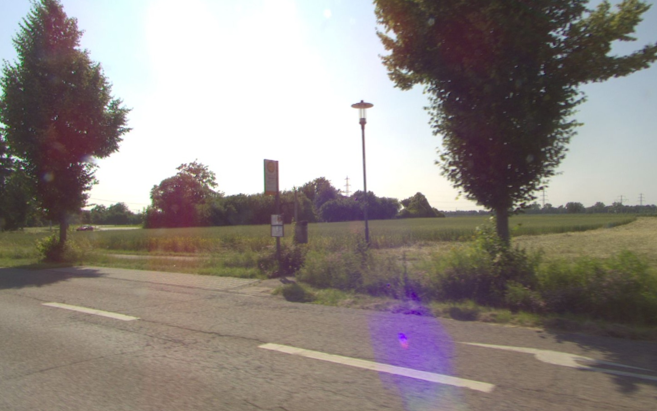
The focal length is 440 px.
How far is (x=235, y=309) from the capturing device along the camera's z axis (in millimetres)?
8545

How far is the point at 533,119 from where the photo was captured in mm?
7914

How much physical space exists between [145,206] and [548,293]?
68.0 meters

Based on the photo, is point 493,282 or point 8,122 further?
point 8,122

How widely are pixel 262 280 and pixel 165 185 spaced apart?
211 feet

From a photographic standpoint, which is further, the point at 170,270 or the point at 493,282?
the point at 170,270

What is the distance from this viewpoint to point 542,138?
27.8 ft

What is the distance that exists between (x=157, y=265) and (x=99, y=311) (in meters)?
8.81

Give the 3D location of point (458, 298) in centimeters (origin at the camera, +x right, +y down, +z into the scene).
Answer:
(282, 193, 932)

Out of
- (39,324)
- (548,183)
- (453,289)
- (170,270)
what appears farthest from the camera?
(170,270)

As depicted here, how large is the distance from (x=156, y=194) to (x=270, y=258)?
227 ft

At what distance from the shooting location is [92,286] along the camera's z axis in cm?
1208

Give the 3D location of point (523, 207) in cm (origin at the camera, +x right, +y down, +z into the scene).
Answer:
(450, 3, 988)

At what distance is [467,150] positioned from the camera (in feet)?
30.8

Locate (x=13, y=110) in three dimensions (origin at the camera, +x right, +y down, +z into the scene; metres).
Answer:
(-13.69, -3.95, 20.74)

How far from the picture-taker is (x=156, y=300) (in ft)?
31.6

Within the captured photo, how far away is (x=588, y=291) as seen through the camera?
8.09m

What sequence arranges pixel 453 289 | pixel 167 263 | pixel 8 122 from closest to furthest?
pixel 453 289 → pixel 167 263 → pixel 8 122

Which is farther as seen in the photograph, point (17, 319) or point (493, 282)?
point (493, 282)

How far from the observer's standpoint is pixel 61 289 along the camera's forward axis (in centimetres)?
1141

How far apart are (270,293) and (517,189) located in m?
6.10

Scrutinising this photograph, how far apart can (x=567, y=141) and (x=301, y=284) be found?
23.1 ft

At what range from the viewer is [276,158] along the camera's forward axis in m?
13.3
